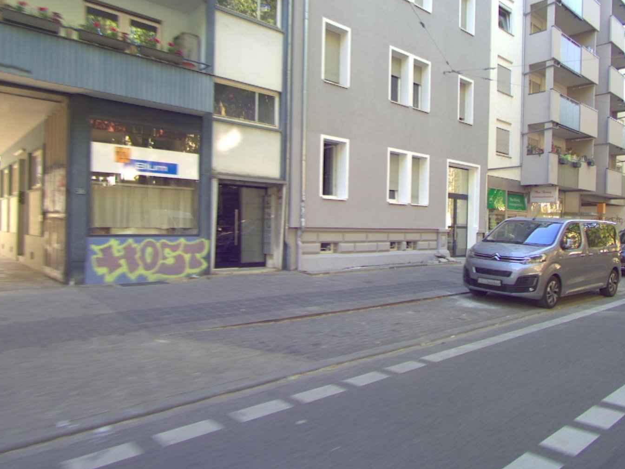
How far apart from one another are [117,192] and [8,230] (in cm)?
902

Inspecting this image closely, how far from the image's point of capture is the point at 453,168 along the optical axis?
20.2 meters

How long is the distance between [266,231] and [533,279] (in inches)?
272

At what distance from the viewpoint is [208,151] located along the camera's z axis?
1133 cm

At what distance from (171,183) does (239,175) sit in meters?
1.72

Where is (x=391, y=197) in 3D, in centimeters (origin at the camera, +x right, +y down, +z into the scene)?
(279, -124, 1618)

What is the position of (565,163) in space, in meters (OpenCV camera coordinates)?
(11.90, -3.21, 21.48)

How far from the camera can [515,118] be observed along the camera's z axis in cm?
2137

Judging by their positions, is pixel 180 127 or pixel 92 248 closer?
pixel 92 248

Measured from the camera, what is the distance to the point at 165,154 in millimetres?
10696

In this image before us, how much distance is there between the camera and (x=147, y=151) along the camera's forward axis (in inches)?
410

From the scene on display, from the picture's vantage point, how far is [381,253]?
1541 centimetres

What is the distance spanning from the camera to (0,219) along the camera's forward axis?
18365 mm

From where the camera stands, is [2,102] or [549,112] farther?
[549,112]

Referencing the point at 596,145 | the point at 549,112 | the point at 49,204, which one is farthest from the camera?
the point at 596,145

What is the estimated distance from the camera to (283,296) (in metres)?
8.95

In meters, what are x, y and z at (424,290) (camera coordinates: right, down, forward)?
(2.56, 1.23, 10.52)

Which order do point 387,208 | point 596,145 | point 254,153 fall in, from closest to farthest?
point 254,153, point 387,208, point 596,145

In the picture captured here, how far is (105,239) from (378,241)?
28.2ft

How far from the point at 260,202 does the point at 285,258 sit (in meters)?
1.68

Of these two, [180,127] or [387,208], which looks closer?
[180,127]

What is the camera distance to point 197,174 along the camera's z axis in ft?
36.8

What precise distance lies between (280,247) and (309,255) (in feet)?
3.33
